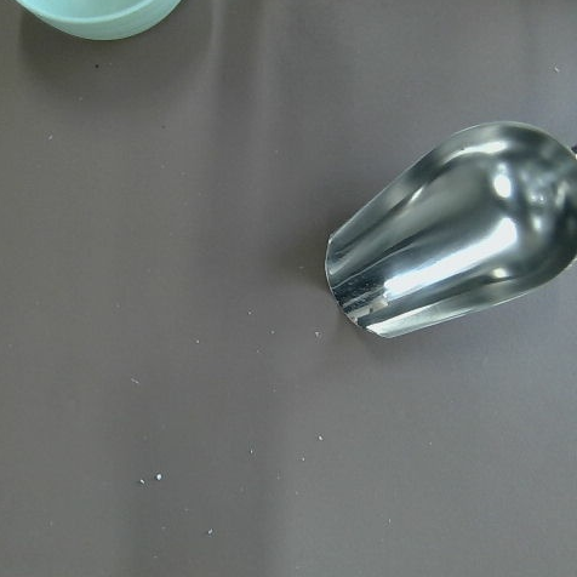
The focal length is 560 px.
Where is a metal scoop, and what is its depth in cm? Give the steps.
Pixel: (485, 218)
Opposite edges: (458, 133), (516, 296)
Size in pixels = sqrt((516 - 458)**2 + (296 - 133)**2) = 173 px
Real size ~ 9.7 cm
Depth = focal length * real size / size in pixels = 560 * 9.7 / 173 = 31.4 cm
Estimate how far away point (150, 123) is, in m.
0.376
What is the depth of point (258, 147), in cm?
36.7
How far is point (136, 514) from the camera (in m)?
0.346
